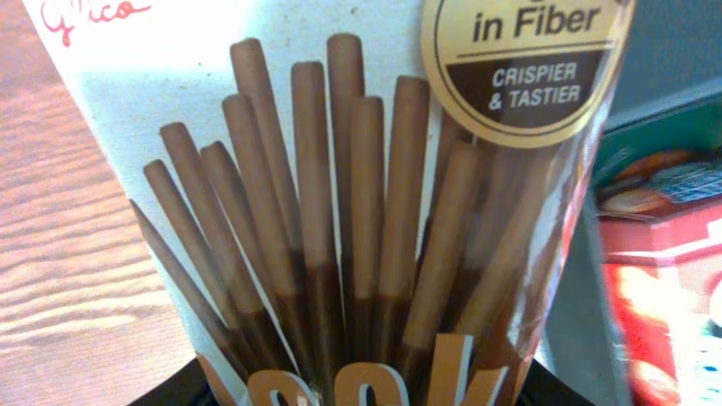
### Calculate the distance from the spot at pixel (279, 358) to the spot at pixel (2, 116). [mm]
239mm

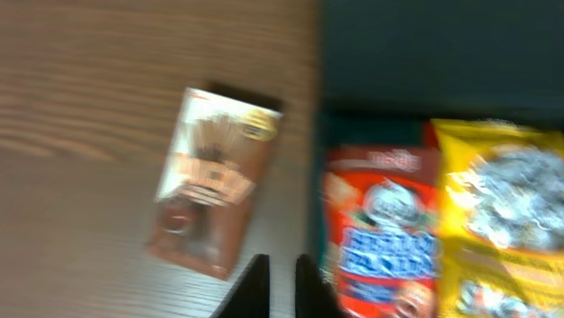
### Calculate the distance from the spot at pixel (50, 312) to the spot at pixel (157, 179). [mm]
163mm

